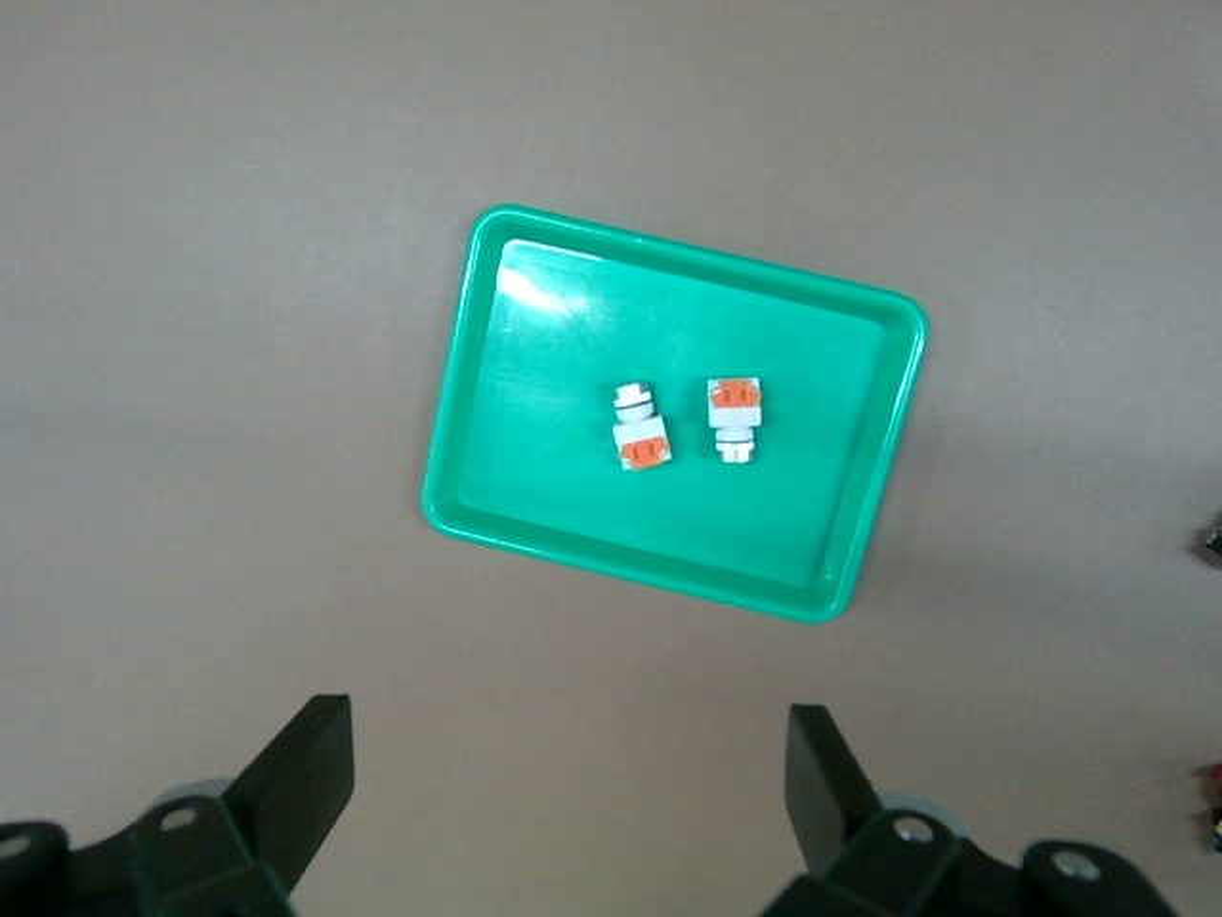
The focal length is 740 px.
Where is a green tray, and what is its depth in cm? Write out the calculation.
Location: (535, 383)
Edges: (445, 365), (888, 466)
Size in pixels = sqrt((888 - 445)^2 + (466 - 365)^2) = 454 px
True size ≈ 33.8 cm
Distance = focal length * true size / size in pixels = 740 * 33.8 / 454 = 55.1 cm
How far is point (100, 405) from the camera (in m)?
0.60
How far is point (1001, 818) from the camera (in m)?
0.61
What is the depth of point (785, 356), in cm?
56.0
